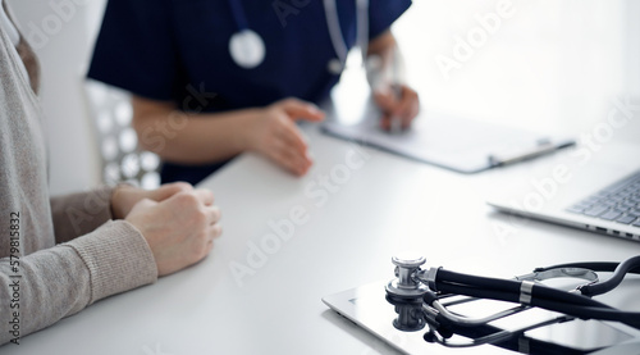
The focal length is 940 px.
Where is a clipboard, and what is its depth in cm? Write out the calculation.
Pixel: (449, 140)
Edges: (321, 127), (570, 145)
Size in the image = √((570 - 321)² + (145 - 127)²) = 250 px
True size ≈ 30.8 cm
Depth = focal length · true size / size in the image = 940 · 30.8 / 250 = 115.8 cm
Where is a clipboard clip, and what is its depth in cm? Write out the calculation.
Pixel: (529, 153)
Edges: (489, 163), (574, 141)
Size in the image = √((574 - 489)² + (163 - 141)²) = 88 px
True size ≈ 10.4 cm
Depth = focal length · true size / size in the image = 940 · 10.4 / 88 = 111.1 cm
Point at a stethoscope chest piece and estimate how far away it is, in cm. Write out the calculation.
Pixel: (247, 49)
Edges: (238, 32), (256, 66)
Size in the image = √((256 - 238)² + (66 - 32)²) = 38 px
True size ≈ 5.0 cm
Depth = focal length · true size / size in the image = 940 · 5.0 / 38 = 123.7 cm
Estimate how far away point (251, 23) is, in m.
1.23
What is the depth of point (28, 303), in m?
0.78
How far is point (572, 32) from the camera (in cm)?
156.1
